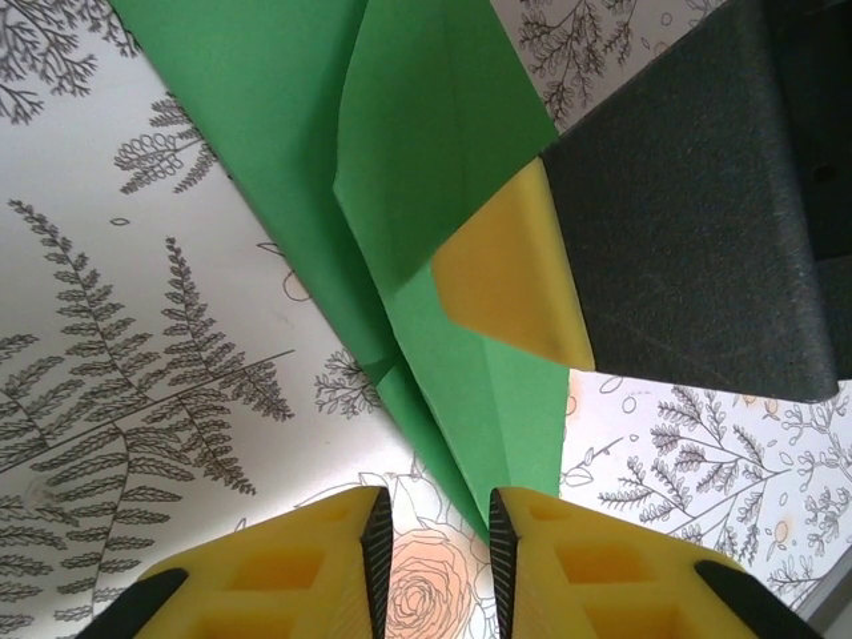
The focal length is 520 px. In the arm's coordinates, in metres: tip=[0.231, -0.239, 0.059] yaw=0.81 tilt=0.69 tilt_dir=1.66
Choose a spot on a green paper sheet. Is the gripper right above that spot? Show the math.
Green paper sheet: at (253, 67)
Spot straight below the gripper: (355, 461)
Error right in the image ≈ -0.025 m
Error up in the image ≈ 0.098 m
Image right, in the arm's axes = (cos(yaw), sin(yaw)) = (cos(0.81), sin(0.81)) = (0.689, 0.724)
Image up, in the arm's axes = (-sin(yaw), cos(yaw)) = (-0.724, 0.689)
Move = error right * image right + error up * image up = -0.025 * (0.689, 0.724) + 0.098 * (-0.724, 0.689) = (-0.088, 0.049) m
New position = tip + move = (0.231, -0.239) + (-0.088, 0.049) = (0.143, -0.190) m
Distance to move = sqrt((-0.088)^2 + 0.049^2) = 0.101 m
Lined up (within 0.02 m)? 0.101 >= 0.02, so no
